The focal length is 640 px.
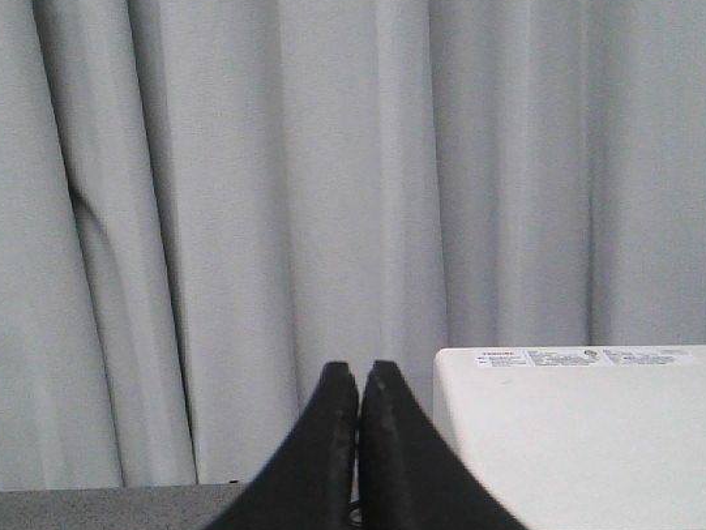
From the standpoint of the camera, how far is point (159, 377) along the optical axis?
0.620m

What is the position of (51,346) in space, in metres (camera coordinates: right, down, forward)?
(-0.282, 0.076, 0.616)

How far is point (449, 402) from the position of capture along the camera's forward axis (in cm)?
39.9

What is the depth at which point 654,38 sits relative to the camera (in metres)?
0.552

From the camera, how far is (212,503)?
2.066 feet

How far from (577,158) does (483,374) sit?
0.285 m

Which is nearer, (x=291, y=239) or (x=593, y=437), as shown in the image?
(x=593, y=437)

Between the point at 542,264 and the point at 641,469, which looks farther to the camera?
the point at 542,264

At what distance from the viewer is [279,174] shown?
0.602 m

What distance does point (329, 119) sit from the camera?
59.3cm

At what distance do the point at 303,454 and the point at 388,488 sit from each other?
0.012 meters

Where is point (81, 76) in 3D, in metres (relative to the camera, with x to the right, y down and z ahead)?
(-0.236, -0.164, 0.558)

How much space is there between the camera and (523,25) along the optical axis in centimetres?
54.9

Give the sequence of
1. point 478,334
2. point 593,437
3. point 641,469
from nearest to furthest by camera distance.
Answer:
point 641,469 → point 593,437 → point 478,334

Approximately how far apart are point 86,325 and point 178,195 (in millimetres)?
156

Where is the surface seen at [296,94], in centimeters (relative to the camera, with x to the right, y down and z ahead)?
(-5.2, -15.8, 59.0)

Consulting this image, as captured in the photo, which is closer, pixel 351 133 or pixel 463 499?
pixel 463 499

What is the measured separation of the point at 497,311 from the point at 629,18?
293 millimetres

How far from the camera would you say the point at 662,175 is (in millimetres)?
581

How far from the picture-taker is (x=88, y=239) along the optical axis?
0.605 metres

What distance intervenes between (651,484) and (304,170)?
0.402m

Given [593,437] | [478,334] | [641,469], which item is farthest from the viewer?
[478,334]

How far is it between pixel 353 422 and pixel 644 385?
36.4cm
